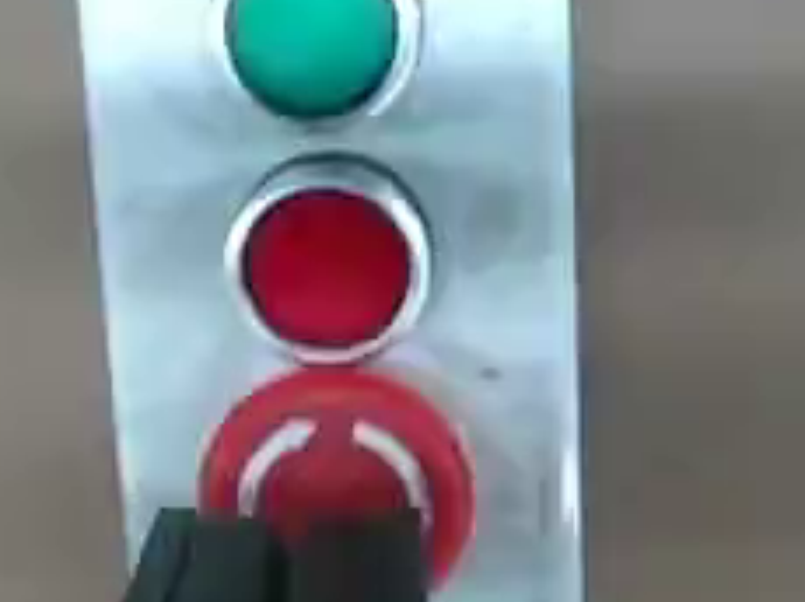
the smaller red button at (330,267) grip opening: 24 millimetres
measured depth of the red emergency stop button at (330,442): 185 millimetres
